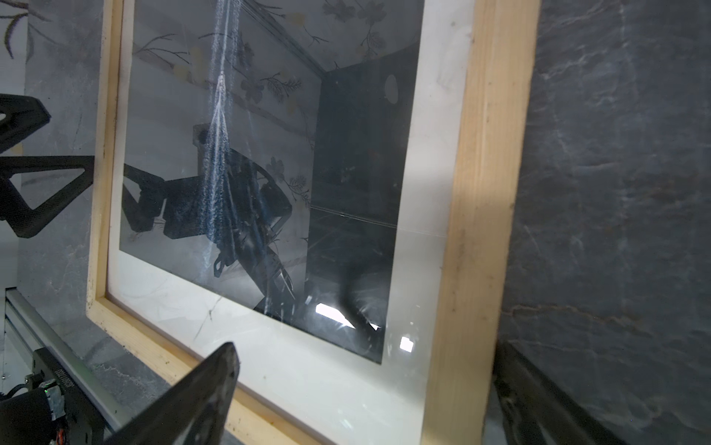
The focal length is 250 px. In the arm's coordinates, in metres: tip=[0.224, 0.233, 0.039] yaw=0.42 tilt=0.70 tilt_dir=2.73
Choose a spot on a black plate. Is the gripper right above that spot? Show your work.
Black plate: at (65, 379)
Where the gripper would land: (391, 328)
Error right in the image: about -0.418 m
Error up in the image: about -0.132 m
Image right, in the arm's axes = (cos(yaw), sin(yaw)) = (cos(0.42), sin(0.42)) = (0.913, 0.408)
Image up, in the arm's axes = (-sin(yaw), cos(yaw)) = (-0.408, 0.913)
Move = error right * image right + error up * image up = -0.418 * (0.913, 0.408) + (-0.132) * (-0.408, 0.913) = (-0.328, -0.291) m
Goal = tip + move = (0.224, 0.233) + (-0.328, -0.291) = (-0.104, -0.058) m
Distance to move = sqrt((-0.328)^2 + (-0.291)^2) = 0.438 m
Lined up (within 0.02 m)? 0.438 >= 0.02, so no
